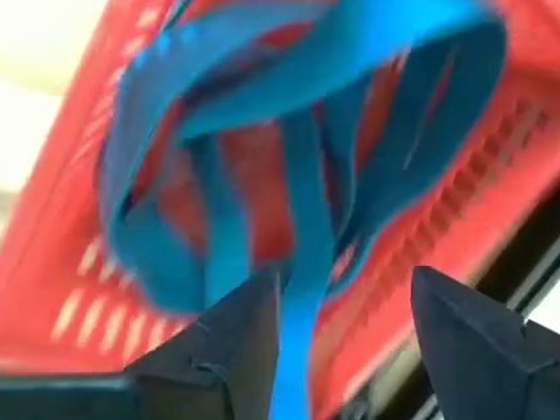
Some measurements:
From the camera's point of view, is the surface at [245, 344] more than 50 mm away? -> yes
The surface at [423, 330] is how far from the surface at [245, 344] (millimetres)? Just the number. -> 46
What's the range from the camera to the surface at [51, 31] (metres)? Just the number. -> 0.129
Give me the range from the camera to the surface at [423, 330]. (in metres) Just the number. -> 0.093
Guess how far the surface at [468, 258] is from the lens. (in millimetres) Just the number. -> 123
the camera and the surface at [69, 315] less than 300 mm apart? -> yes
